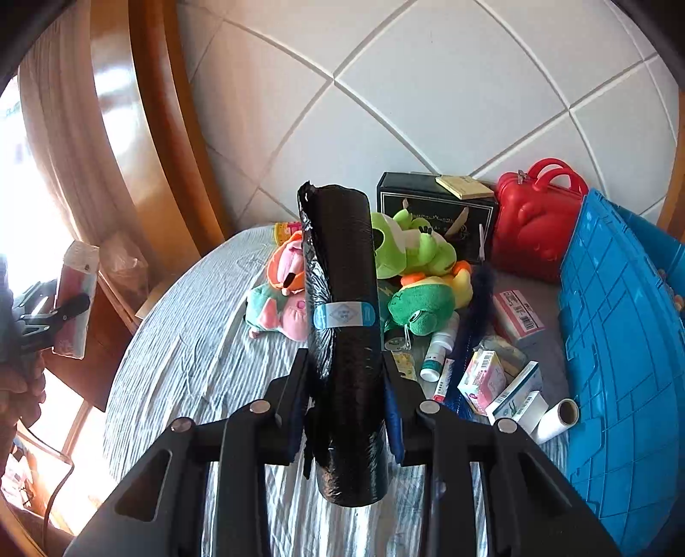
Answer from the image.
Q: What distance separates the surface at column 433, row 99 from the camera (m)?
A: 0.473 m
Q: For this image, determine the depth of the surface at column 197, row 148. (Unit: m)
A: 0.635 m
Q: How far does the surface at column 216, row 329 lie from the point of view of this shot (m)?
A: 0.550 m
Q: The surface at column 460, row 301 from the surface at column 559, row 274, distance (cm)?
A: 32.5 cm
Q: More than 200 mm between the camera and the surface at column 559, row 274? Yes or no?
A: yes
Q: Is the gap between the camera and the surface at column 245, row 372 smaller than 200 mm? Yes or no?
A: no
